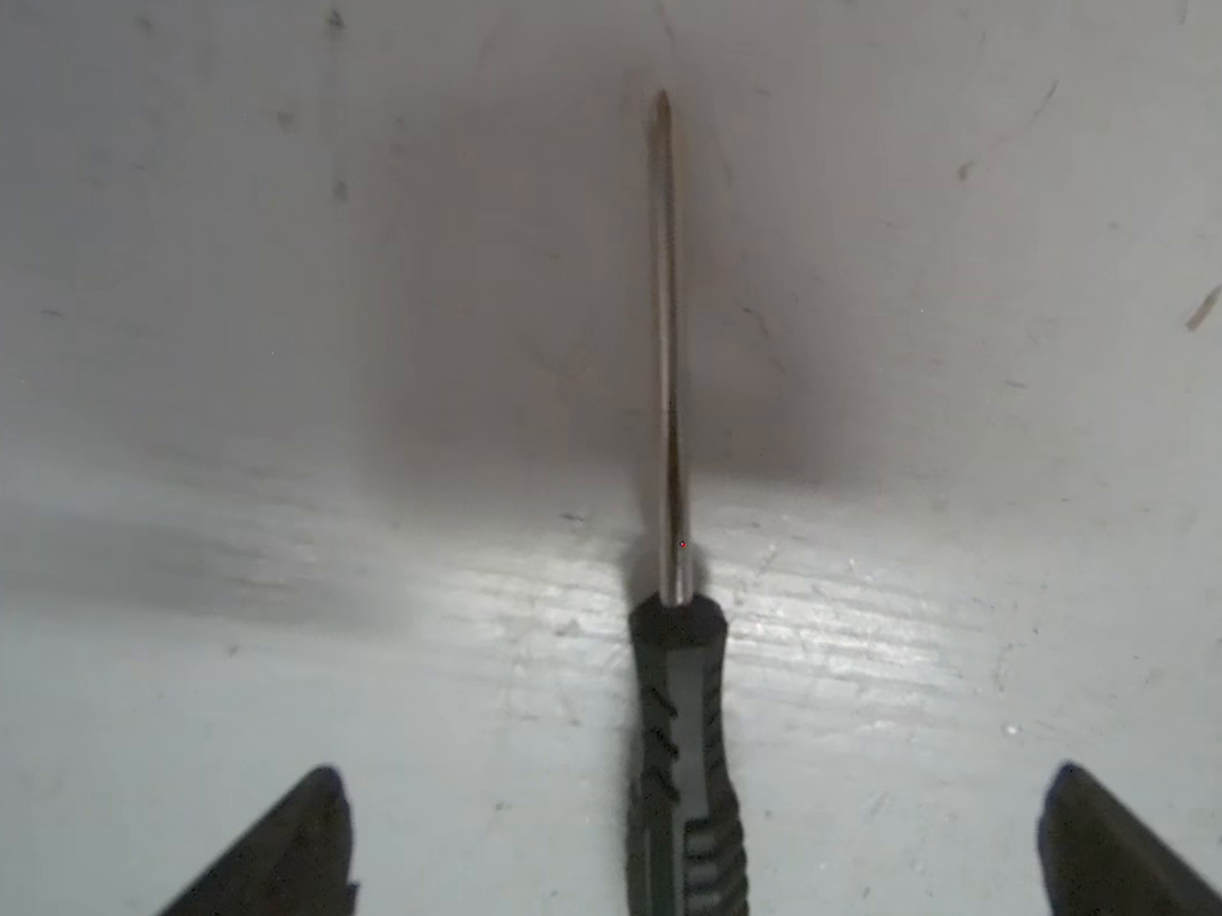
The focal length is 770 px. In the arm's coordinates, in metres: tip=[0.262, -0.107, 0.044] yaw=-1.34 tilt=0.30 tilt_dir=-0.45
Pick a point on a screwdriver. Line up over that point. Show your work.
Screwdriver: at (683, 832)
Going straight down, the gripper lands at: (654, 687)
Error right in the image ≈ 0.005 m
Error up in the image ≈ -0.024 m
Image right, in the arm's axes = (cos(yaw), sin(yaw)) = (cos(-1.34), sin(-1.34)) = (0.229, -0.973)
Image up, in the arm's axes = (-sin(yaw), cos(yaw)) = (0.973, 0.229)
Move = error right × image right + error up × image up = 0.005 × (0.229, -0.973) + (-0.024) × (0.973, 0.229) = (-0.022, -0.010) m
New position = tip + move = (0.262, -0.107) + (-0.022, -0.010) = (0.240, -0.117) m
Length of the move = √((-0.022)² + (-0.010)²) = 0.024 m
Already lined up (within 0.02 m)? 0.024 ≥ 0.02, so no
